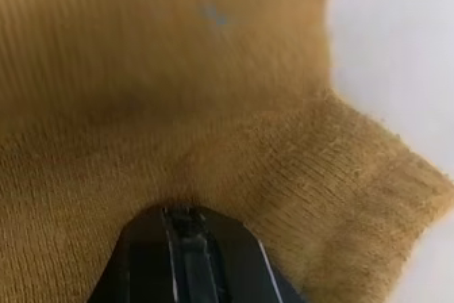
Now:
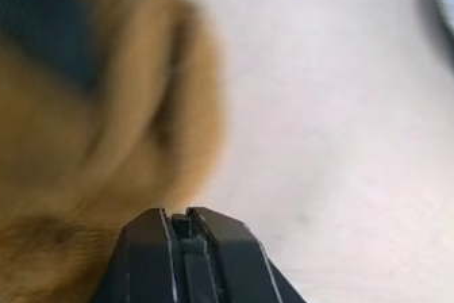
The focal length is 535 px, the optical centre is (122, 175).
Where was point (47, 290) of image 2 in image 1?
moved
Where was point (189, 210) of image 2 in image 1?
on the gripper
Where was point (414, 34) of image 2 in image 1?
out of view
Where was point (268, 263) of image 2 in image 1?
on the gripper
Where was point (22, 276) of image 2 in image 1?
moved
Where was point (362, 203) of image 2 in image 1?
out of view
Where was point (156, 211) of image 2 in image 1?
on the gripper
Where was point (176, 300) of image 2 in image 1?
on the gripper
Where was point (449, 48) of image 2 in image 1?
out of view
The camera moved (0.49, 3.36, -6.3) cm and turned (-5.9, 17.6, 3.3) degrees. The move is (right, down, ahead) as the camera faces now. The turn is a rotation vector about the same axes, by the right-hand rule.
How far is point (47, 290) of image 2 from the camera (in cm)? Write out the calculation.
Match in image 1: it moved, so can't triangulate
Depth by eye ≈ 10.2 cm
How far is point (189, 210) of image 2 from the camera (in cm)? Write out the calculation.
Match in image 1: it moves with the camera, so can't triangulate
Depth by eye ≈ 8.8 cm
